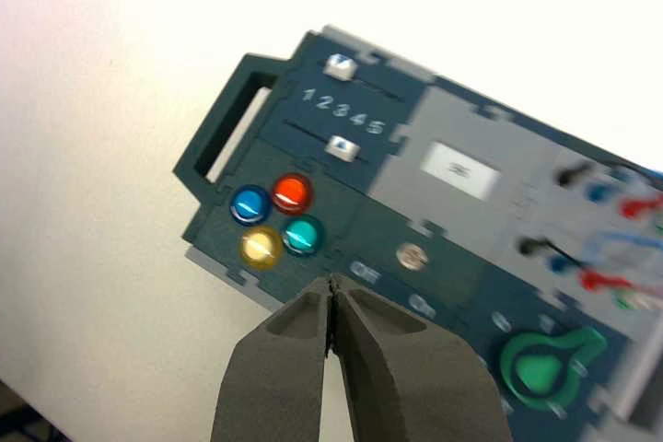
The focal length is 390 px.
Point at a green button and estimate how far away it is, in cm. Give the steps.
Location: (302, 236)
Endpoints: (284, 236), (321, 236)
Size in the image = 321 − 284 = 37 px
True size ≈ 2.7 cm
Distance from the camera = focal length × true size ÷ size in the image = 390 × 2.7 ÷ 37 = 28.5 cm
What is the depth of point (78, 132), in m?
0.43
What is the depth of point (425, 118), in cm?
29.0
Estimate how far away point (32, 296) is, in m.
0.41
